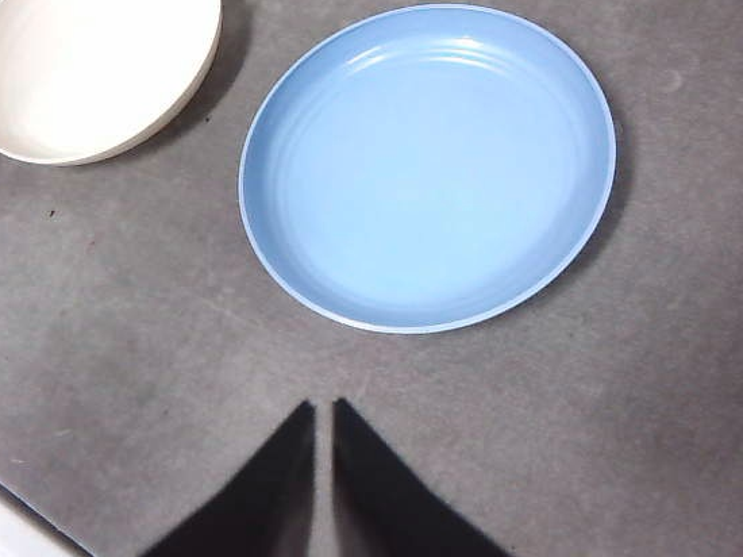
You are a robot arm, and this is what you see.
Question: At which pixel can you see the blue plate, and how far away, in centimeters? (Use None if it's out of view.)
Answer: x=426, y=166, 35cm

Question: Report the distance the white plate at x=95, y=53 lies ahead of the fingertips along the gripper's heading. Round it. Reply in plain English. (Use None if it's out of view.)
Answer: 37cm ahead.

